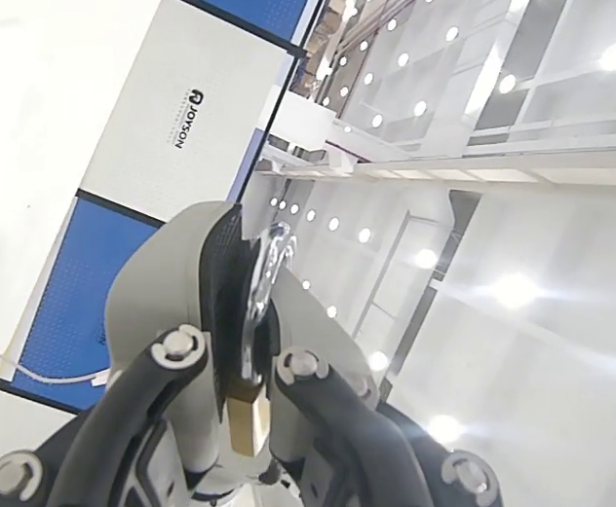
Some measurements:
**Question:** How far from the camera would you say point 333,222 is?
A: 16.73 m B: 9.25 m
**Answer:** B

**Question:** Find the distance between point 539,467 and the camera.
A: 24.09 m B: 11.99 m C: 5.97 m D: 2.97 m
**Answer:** C

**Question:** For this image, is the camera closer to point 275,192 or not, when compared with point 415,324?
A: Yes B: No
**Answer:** B

